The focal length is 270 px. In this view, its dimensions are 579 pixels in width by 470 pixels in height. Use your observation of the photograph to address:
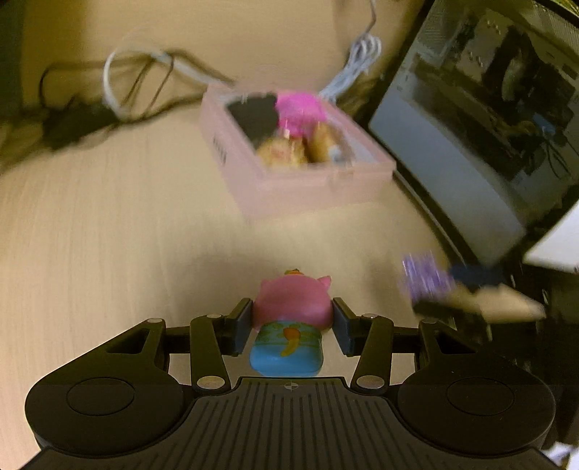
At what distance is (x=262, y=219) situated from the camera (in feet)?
0.89

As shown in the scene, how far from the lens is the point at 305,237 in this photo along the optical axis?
0.928 ft

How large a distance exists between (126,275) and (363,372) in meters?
0.20

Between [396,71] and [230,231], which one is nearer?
[230,231]

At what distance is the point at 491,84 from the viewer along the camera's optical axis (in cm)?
24.6

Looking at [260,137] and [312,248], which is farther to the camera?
[260,137]

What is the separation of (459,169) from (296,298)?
32.8 centimetres

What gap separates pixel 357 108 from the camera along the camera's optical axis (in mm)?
485

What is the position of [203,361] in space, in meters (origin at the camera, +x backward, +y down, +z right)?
(-0.070, 0.035, -0.025)

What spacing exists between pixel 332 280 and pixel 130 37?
15.97 inches

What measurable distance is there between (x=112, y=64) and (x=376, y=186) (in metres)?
0.40

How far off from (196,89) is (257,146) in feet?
0.59

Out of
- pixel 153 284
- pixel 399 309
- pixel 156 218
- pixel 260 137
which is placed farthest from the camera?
pixel 260 137

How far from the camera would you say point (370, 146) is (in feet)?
1.14

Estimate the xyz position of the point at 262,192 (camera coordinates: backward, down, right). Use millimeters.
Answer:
(-233, -41, -25)

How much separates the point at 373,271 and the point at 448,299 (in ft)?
0.38

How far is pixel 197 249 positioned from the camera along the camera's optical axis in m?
0.23

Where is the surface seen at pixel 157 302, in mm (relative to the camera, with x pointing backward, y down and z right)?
(-189, 49, -104)

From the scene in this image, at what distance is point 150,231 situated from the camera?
8.87 inches

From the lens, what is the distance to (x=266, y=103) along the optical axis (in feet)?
1.03

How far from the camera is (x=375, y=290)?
270 mm

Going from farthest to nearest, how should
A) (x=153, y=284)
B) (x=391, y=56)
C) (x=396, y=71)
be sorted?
1. (x=391, y=56)
2. (x=396, y=71)
3. (x=153, y=284)
